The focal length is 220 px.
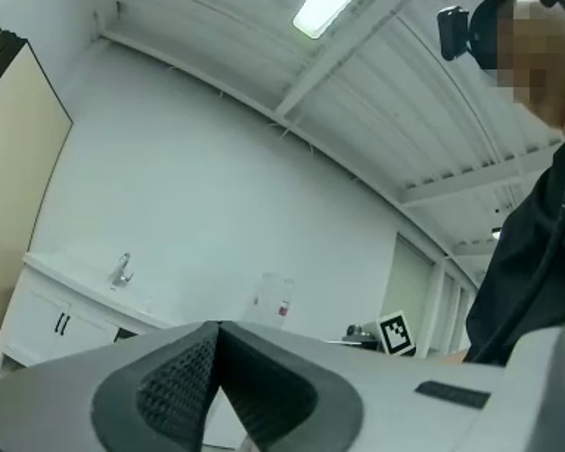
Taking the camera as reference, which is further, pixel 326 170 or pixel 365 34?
pixel 326 170

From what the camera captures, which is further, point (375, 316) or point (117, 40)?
point (375, 316)

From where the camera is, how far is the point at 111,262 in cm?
134.9

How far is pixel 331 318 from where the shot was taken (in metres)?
2.371

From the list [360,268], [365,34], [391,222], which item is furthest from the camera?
[391,222]

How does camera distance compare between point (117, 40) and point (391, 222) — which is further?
point (391, 222)

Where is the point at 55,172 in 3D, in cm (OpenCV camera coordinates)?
(-176.4, -42.7, 114.5)

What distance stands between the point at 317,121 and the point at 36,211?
9.042 ft

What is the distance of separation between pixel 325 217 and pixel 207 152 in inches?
55.09

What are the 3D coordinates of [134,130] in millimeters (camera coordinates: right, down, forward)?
(-1233, -838, 1536)

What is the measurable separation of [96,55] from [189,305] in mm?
2591

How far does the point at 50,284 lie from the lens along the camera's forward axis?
2.542ft

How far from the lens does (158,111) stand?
1.662 metres

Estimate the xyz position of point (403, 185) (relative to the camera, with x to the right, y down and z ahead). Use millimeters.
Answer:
(1593, -503, 2885)

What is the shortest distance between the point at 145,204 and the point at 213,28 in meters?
1.653

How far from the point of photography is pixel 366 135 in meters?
2.302

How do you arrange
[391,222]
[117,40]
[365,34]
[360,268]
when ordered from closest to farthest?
1. [365,34]
2. [117,40]
3. [360,268]
4. [391,222]

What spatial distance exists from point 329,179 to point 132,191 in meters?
2.063

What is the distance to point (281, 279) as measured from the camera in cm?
164.6

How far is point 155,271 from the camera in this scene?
1525mm

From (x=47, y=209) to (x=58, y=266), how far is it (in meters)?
0.665

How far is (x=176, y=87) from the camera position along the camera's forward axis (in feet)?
5.818

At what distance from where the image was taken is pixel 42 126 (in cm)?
84.2
